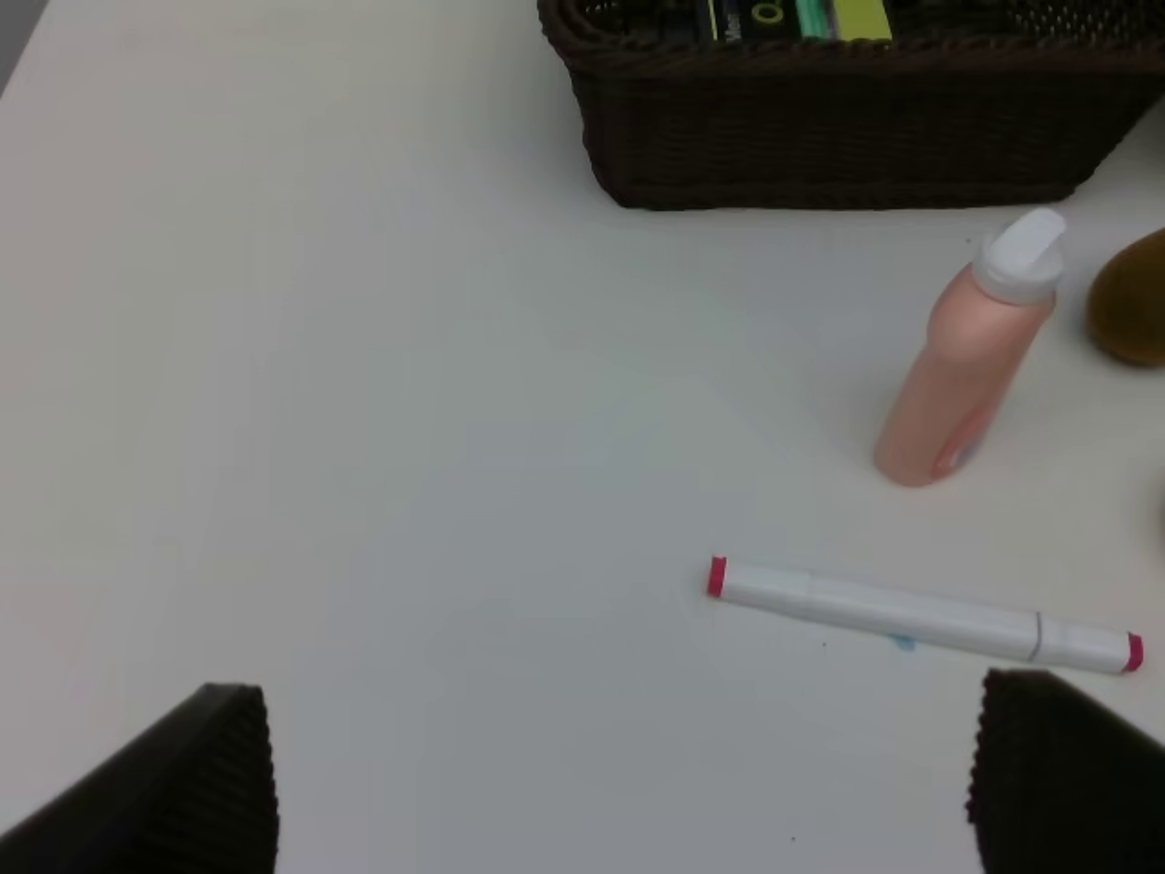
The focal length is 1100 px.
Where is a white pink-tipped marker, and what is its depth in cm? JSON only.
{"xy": [920, 614], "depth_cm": 41.6}
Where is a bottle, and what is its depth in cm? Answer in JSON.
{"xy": [963, 354], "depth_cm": 38.7}
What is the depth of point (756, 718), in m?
0.396
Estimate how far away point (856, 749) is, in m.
0.390
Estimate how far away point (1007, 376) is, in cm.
40.3
